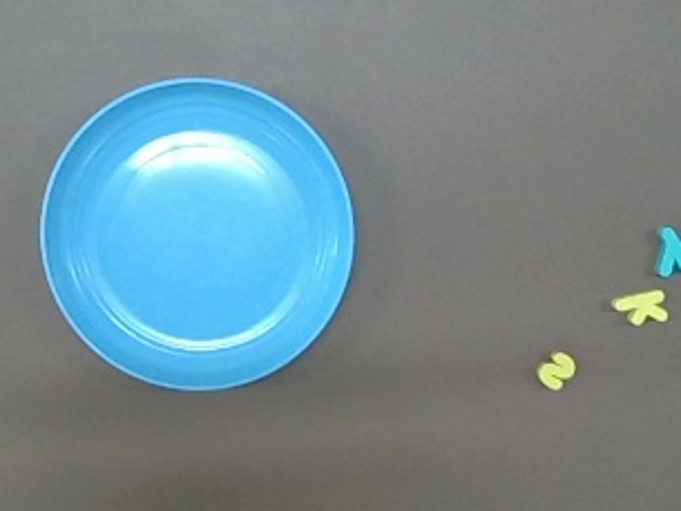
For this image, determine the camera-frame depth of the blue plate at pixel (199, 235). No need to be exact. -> 56 centimeters
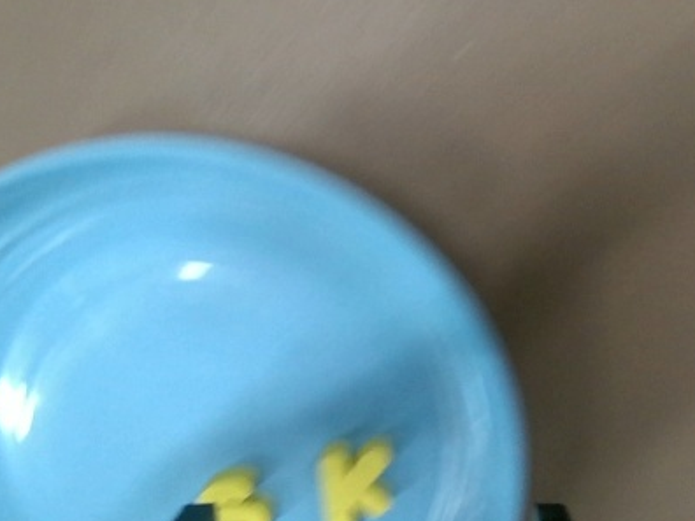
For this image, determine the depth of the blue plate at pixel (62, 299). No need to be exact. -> 21 centimeters
